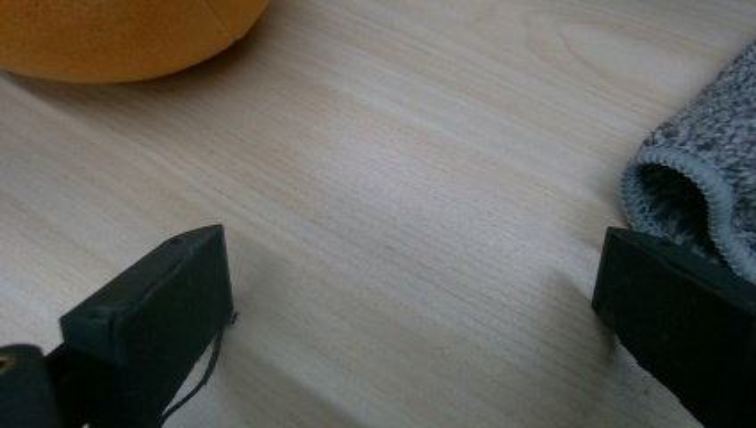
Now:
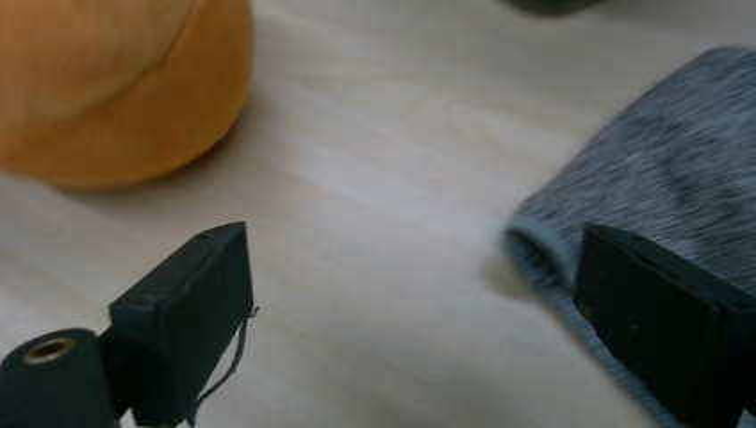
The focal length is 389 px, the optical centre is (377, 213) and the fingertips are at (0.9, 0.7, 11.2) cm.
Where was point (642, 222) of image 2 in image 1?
out of view
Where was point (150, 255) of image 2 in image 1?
[143, 180]
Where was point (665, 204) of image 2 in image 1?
out of view
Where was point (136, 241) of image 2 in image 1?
[127, 162]
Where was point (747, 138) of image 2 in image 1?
out of view
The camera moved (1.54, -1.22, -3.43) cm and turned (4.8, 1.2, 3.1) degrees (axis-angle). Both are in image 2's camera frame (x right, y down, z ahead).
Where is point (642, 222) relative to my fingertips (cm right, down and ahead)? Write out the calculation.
Same point in image 1: out of view, so can't triangulate
Estimated depth ≈ 13.5 cm
Right of the camera = (x - centre x) * depth / focal length = (642 - 377) * 13.5 / 389 = 9.2 cm
Down from the camera = (y - centre y) * depth / focal length = (222 - 213) * 13.5 / 389 = 0.3 cm
From the fingertips = (right, down, depth) - fingertips = (9.2, 0.3, 13.5) - (0.9, 0.7, 11.2) = (8.3, -0.4, 2.3) cm
Is that point where the fingertips would close? no
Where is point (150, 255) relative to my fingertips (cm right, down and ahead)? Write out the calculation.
Same point in image 1: (143, 180)
Lens distortion: small
Without the rotation = (143, 180) rotated by (-4.8, -1.2, -3.1) degrees = (132, 225)
Shift in y = 225 - 255 = -30 px
Pixels from centre = 225 - 213 = 12 px
Depth = (focal length * move down - pixels from centre * move ahead) / shift = (389 * (-1.22) - 12 * (-3.43)) / (-30) = (-474.58 - (-41.16)) / (-30) = -433.42 / (-30) = 14.4 cm
Right of the camera = (x - centre x) * depth / focal length = (150 - 377) * 14.4 / 389 = -8.4 cm
Down from the camera = (y - centre y) * depth / focal length = (255 - 213) * 14.4 / 389 = 1.6 cm
From the fingertips = (right, down, depth) - fingertips = (-8.4, 1.6, 14.4) - (0.9, 0.7, 11.2) = (-9.3, 0.9, 3.2) cm
Is that point where the fingertips would close? no
